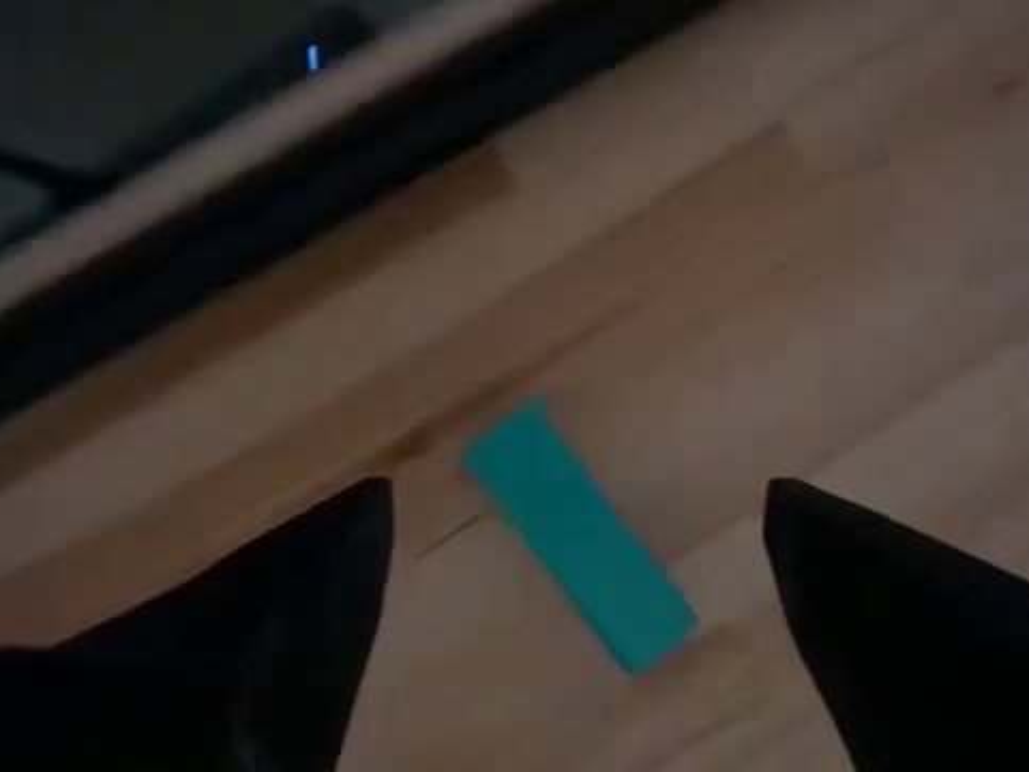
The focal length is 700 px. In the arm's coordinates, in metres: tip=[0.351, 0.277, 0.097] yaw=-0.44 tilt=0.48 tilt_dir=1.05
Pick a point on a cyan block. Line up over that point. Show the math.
Cyan block: at (582, 535)
Going straight down, the gripper lands at: (545, 501)
Offset right in the picture ≈ 0.010 m
Offset up in the picture ≈ -0.009 m
Picture right, in the arm's axes = (cos(yaw), sin(yaw)) = (cos(-0.44), sin(-0.44)) = (0.905, -0.426)
Picture up, in the arm's axes = (-sin(yaw), cos(yaw)) = (0.426, 0.905)
Move = offset right × picture right + offset up × picture up = 0.010 × (0.905, -0.426) + (-0.009) × (0.426, 0.905) = (0.005, -0.012) m
Target = tip + move = (0.351, 0.277) + (0.005, -0.012) = (0.356, 0.265) m
Distance to move = √(0.005² + (-0.012)²) = 0.013 m
Already lined up (within 0.02 m)? 0.013 < 0.02, so yes
